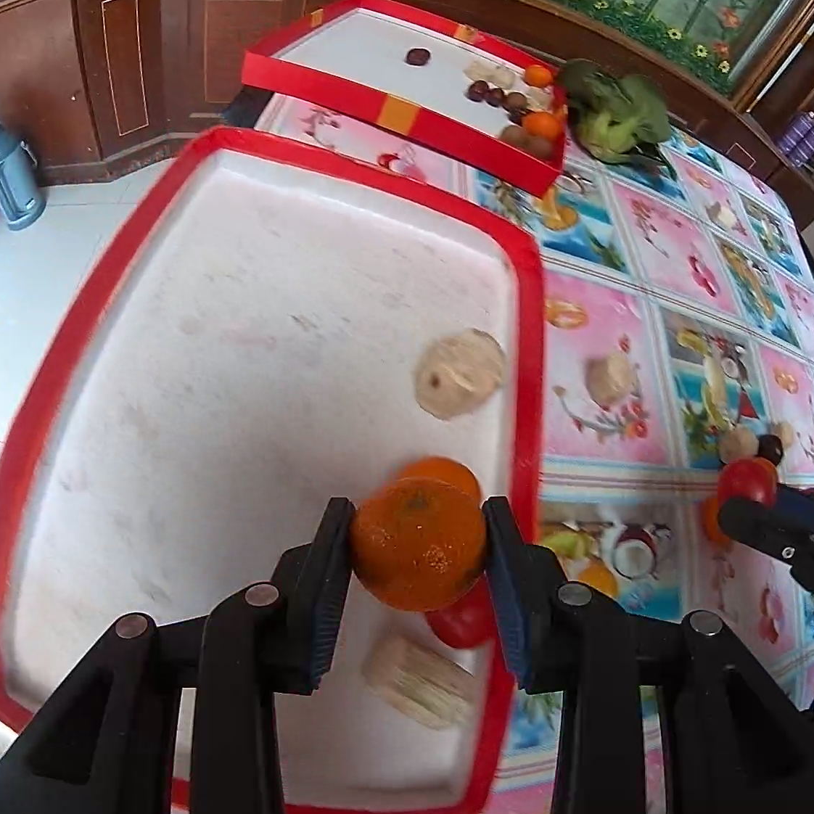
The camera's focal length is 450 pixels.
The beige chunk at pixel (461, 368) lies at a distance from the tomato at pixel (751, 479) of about 0.14 m.
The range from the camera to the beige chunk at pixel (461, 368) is 0.19 m.
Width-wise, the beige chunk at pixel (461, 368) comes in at 0.04 m.
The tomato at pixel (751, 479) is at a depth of 0.15 m.
